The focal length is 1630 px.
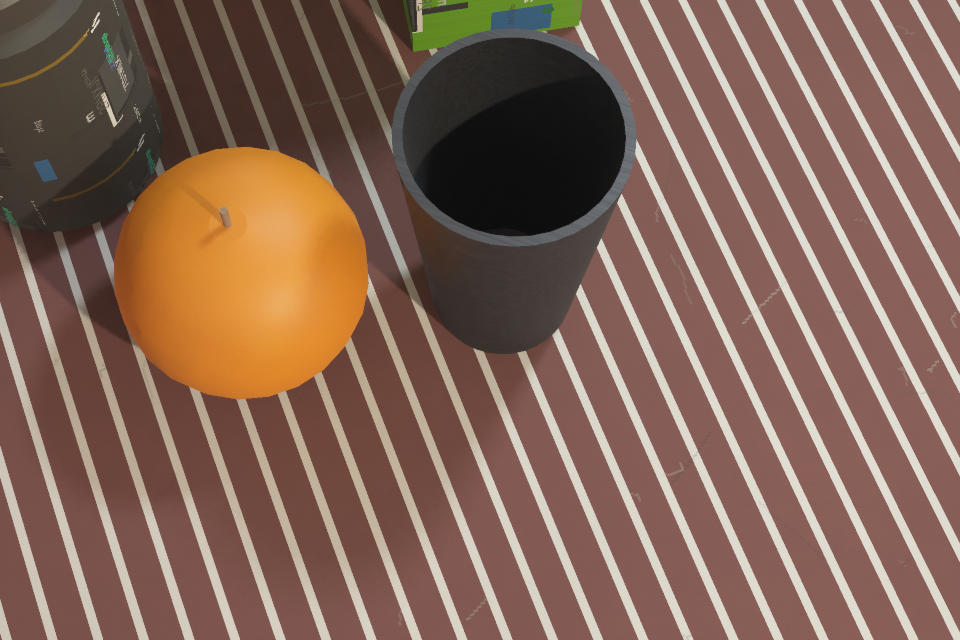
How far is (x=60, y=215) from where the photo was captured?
1.817 feet

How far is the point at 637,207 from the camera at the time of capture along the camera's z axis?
579mm

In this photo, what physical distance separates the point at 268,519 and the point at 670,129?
201 mm

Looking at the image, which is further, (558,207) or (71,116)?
(558,207)

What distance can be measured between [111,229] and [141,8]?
0.09 meters

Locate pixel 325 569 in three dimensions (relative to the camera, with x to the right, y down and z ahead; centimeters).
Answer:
(-5.0, 8.1, 53.0)

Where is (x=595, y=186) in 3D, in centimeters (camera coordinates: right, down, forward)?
(3.6, -4.1, 50.4)

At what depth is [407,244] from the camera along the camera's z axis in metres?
0.57

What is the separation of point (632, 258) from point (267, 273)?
0.470ft

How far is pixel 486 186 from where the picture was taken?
544 mm

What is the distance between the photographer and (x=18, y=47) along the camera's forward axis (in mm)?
461

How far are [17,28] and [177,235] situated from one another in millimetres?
76

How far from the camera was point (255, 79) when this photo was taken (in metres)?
0.59

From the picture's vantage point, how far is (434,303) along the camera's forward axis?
0.56m

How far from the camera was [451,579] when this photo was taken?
1.737ft

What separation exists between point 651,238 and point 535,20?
0.09m

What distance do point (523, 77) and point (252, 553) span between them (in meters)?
0.18

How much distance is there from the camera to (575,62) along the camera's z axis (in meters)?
0.47

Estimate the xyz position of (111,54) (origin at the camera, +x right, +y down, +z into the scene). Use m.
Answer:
(-0.113, -0.082, 0.501)

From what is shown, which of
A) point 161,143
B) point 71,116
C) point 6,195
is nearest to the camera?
point 71,116

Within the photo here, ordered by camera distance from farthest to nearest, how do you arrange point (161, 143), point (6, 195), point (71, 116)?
point (161, 143)
point (6, 195)
point (71, 116)
